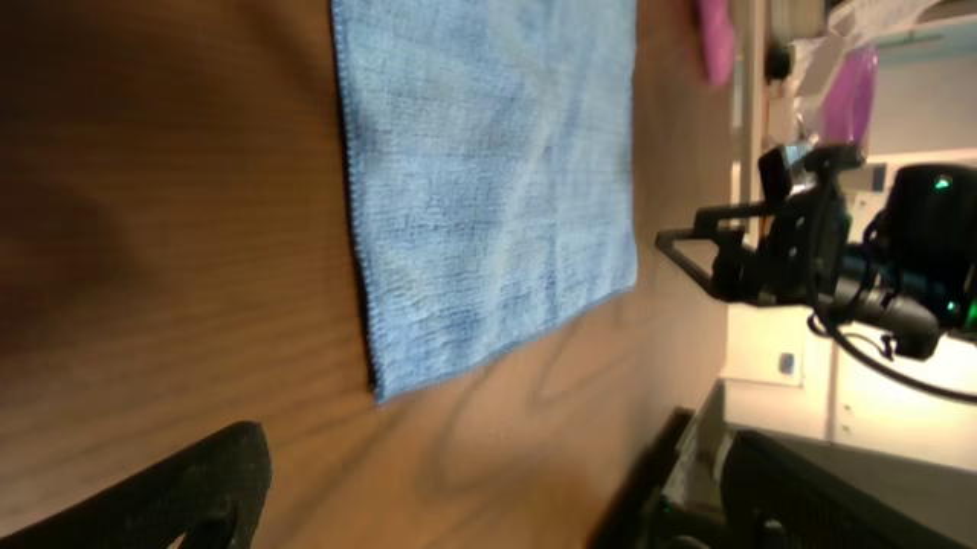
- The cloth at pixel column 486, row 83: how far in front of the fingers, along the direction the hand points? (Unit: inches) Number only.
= 7.0
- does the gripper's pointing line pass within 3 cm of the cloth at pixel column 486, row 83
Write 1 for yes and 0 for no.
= 0
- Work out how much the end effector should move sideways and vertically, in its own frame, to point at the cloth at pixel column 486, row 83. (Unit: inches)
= left 0.1; up 2.0
